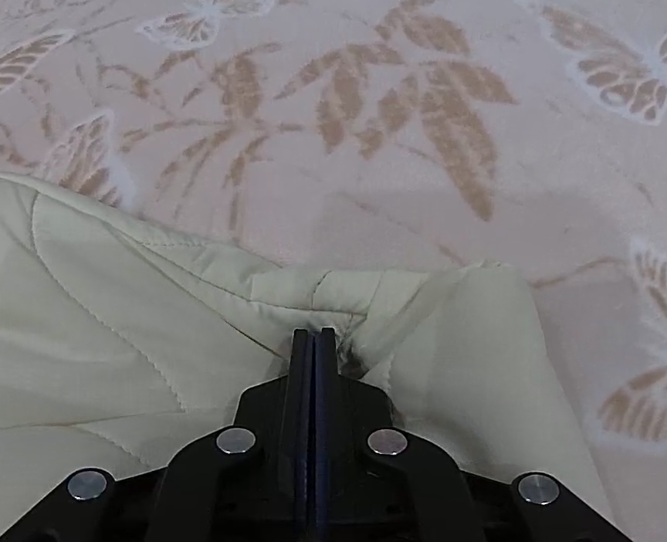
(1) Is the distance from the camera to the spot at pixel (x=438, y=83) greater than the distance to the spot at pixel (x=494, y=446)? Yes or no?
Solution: Yes
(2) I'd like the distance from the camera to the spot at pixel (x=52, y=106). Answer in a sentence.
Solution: The spot at pixel (x=52, y=106) sits about 17.8 cm away.
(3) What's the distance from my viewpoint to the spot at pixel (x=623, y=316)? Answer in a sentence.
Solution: It's 11.2 cm away.
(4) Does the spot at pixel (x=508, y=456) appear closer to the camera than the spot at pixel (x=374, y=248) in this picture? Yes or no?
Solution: Yes
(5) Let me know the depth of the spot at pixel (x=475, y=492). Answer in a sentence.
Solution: I'd say 7.3 cm.
